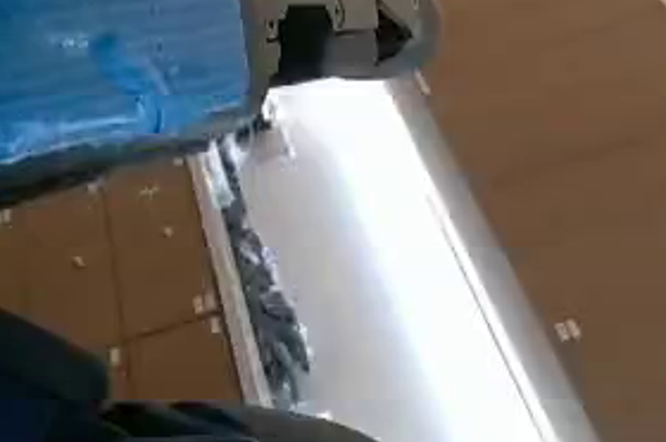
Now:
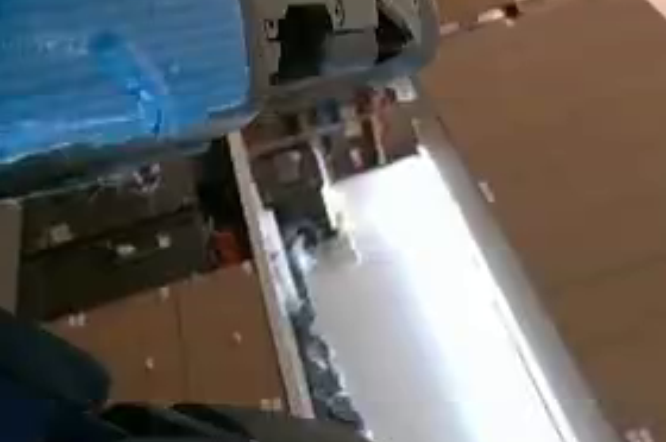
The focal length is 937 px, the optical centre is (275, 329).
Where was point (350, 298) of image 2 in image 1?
[283, 192]
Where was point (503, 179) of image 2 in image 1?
[439, 71]
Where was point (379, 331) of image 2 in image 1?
[312, 226]
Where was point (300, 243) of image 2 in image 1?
[232, 136]
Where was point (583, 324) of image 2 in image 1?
[515, 218]
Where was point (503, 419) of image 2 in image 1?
[434, 313]
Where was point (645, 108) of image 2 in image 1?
out of view
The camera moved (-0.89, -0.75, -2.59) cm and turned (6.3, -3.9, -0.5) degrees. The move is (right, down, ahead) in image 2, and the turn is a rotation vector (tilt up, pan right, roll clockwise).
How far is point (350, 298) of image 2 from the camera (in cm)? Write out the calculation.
Match in image 1: (283, 192)
Lens distortion: small
With the camera's turn undone = (283, 192) rotated by (-6.3, 3.9, 0.5) degrees = (347, 296)
Shift in x = 347 − 350 = -3 px, too small to triangulate
Estimated depth ≈ 310.3 cm
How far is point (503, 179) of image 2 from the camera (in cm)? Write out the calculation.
Match in image 1: (439, 71)
Lens distortion: small
With the camera's turn undone = (439, 71) rotated by (-6.3, 3.9, 0.5) degrees = (503, 178)
Shift in y = 178 − 179 = -1 px, too small to triangulate
Estimated depth ≈ 297.0 cm
